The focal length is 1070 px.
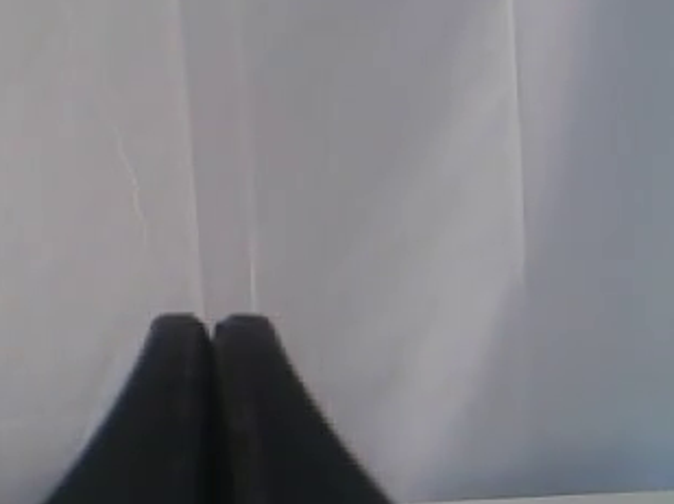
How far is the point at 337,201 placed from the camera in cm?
80.7

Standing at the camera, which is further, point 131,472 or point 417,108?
point 417,108

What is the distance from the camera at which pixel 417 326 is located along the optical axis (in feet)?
2.804

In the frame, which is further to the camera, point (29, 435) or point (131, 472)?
point (29, 435)

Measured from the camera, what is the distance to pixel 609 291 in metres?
0.865

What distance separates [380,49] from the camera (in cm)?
76.9

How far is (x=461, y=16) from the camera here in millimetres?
769

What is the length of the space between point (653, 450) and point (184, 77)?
0.476 meters

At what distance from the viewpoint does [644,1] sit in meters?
0.784

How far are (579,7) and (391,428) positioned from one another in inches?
13.89

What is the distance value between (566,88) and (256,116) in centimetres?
22.5

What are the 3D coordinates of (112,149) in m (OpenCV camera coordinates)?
(-0.162, -0.073, 0.767)

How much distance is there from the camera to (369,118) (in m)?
0.787

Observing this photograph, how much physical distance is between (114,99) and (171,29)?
0.066 metres

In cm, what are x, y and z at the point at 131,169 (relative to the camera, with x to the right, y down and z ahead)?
(-14.9, -5.9, 77.5)

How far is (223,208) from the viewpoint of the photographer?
79.6 cm

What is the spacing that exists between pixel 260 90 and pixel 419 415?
0.957ft

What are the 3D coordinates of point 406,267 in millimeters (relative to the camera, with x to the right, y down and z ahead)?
(52, 11, 835)

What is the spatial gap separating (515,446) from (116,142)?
15.66 inches

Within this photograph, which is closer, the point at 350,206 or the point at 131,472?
the point at 131,472

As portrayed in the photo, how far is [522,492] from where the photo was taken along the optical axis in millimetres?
918
